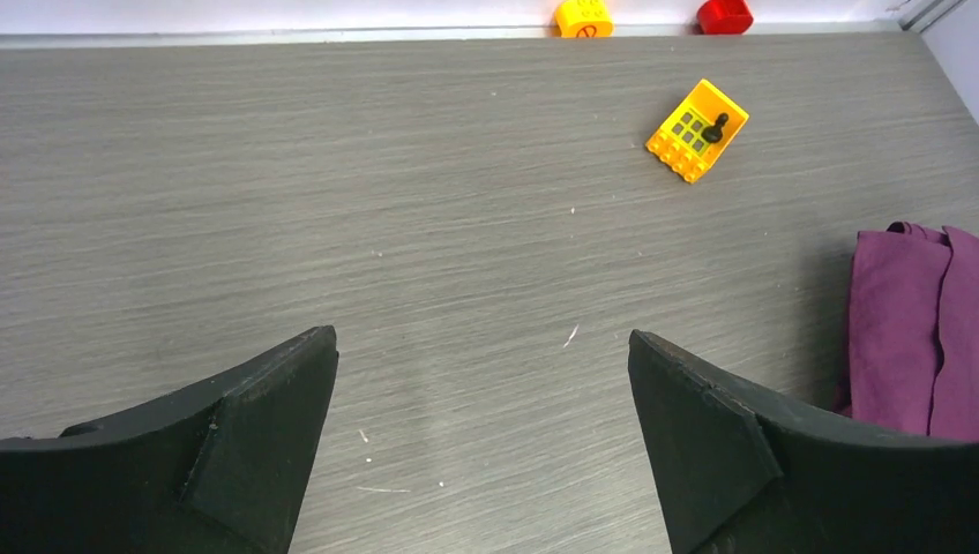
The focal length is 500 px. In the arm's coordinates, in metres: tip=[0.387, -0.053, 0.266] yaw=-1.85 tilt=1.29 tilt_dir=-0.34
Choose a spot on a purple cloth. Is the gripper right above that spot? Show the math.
Purple cloth: at (912, 323)
Where the gripper would land: (414, 435)
Offset right in the image ≈ 0.406 m
Offset up in the image ≈ 0.091 m
Image right, in the arm's axes = (cos(yaw), sin(yaw)) = (cos(-1.85), sin(-1.85)) = (-0.276, -0.961)
Image up, in the arm's axes = (-sin(yaw), cos(yaw)) = (0.961, -0.276)
Move = offset right × image right + offset up × image up = 0.406 × (-0.276, -0.961) + 0.091 × (0.961, -0.276) = (-0.025, -0.415) m
Target = tip + move = (0.387, -0.053) + (-0.025, -0.415) = (0.362, -0.468) m
Length of the move = √((-0.025)² + (-0.415)²) = 0.416 m
Lined up (within 0.02 m)? 0.416 ≥ 0.02, so no
